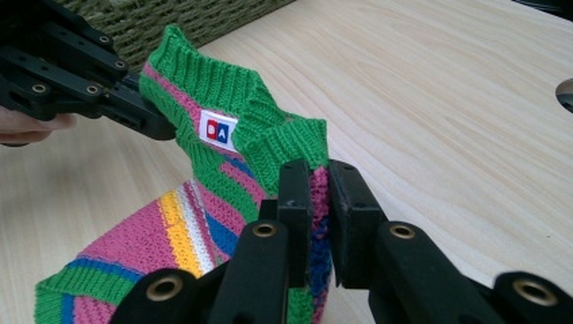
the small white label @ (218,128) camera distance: 14 centimeters
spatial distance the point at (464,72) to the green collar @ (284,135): 23 centimeters
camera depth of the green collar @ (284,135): 11 centimeters
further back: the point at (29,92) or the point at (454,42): The point at (454,42)
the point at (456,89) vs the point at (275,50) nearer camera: The point at (456,89)
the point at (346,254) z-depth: 8 centimeters
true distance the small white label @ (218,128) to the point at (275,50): 21 centimeters
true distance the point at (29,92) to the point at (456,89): 30 centimeters
